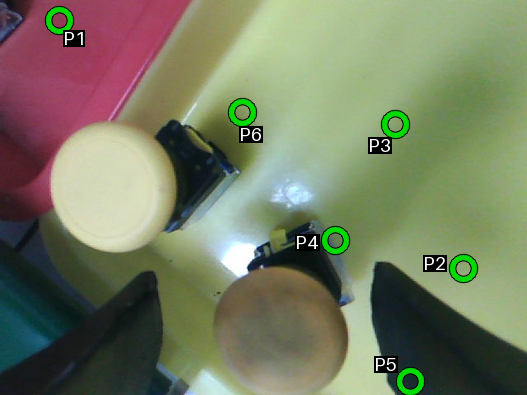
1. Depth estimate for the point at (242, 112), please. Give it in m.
0.188 meters
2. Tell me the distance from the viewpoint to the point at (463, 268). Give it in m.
0.173 meters
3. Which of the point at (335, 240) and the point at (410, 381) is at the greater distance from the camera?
the point at (335, 240)
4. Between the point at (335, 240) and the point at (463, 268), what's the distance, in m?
0.054 meters
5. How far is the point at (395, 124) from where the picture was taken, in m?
0.175 meters
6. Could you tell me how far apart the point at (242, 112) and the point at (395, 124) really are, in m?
0.068 meters
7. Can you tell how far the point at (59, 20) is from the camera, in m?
0.200 meters
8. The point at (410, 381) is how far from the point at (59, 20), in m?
0.213 meters
